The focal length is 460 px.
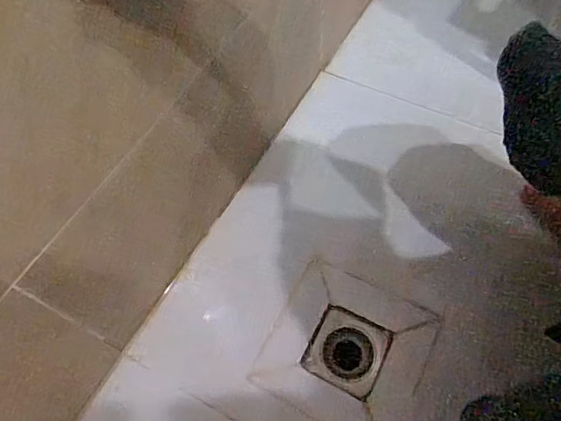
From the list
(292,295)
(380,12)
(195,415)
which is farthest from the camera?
(380,12)

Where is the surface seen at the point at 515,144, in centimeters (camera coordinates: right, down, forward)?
(27.0, -7.6, 52.6)

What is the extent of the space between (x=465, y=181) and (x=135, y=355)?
1.844ft

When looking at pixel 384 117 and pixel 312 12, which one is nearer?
pixel 384 117

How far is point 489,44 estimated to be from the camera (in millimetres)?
885

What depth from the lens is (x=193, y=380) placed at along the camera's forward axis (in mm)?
630

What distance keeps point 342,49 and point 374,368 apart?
1.963 feet

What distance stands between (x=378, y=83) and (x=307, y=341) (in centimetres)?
49.7

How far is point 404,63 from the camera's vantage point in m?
0.89

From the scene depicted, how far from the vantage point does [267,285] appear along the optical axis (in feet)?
2.24

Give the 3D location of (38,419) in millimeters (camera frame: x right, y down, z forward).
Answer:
(-290, 250, 546)

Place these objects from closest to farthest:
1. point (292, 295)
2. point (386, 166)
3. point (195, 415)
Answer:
point (195, 415) → point (292, 295) → point (386, 166)

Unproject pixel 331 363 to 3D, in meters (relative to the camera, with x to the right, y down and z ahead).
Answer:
(0.072, 0.215, 0.644)

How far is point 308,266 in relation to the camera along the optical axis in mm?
692

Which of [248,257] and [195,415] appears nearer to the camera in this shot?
[195,415]

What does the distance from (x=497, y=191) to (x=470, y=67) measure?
29.1 centimetres

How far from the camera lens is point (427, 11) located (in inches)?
35.70

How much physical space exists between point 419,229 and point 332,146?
0.20 metres

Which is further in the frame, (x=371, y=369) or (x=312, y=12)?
(x=312, y=12)

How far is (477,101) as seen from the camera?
0.83 meters

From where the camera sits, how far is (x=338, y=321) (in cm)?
66.6

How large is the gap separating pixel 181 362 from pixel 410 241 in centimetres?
38.1

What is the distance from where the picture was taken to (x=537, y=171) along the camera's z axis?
527mm
